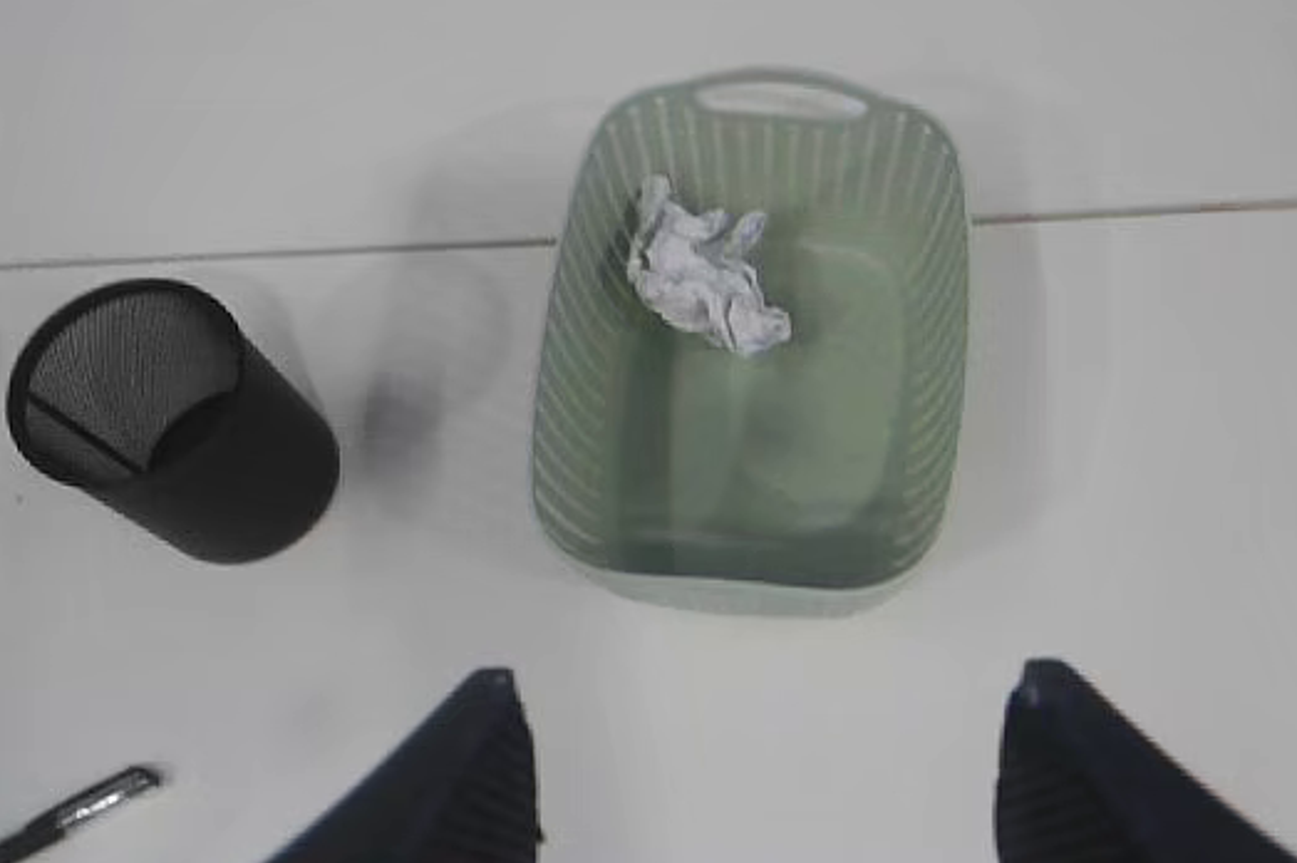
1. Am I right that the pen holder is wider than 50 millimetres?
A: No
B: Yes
B: Yes
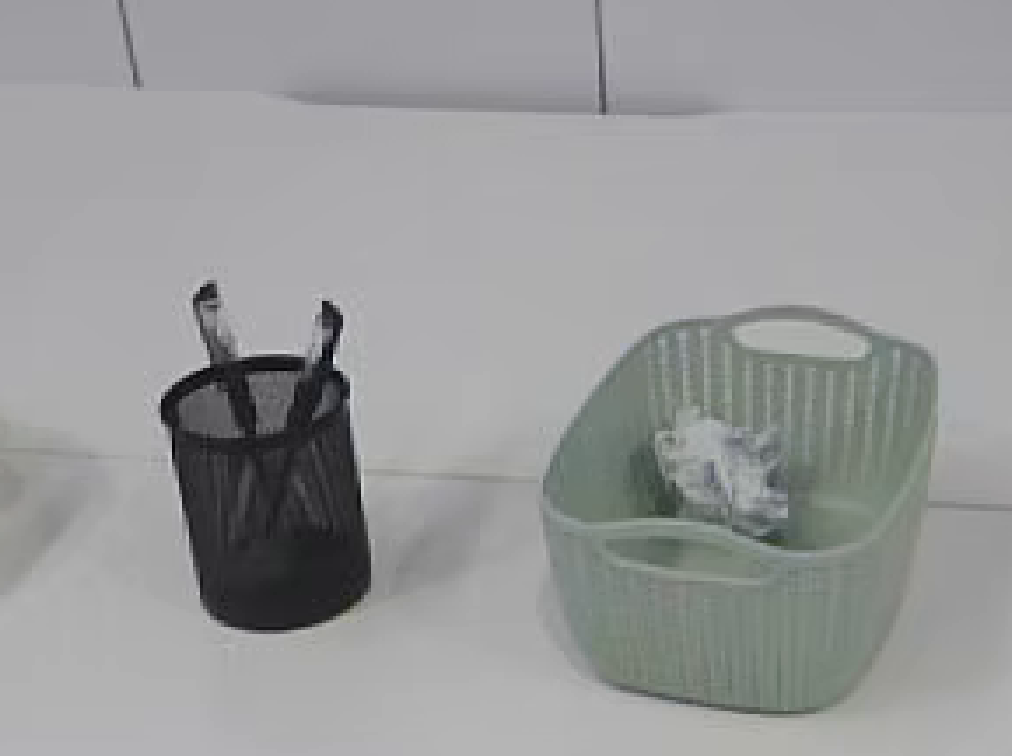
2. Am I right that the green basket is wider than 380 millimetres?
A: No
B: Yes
A: No
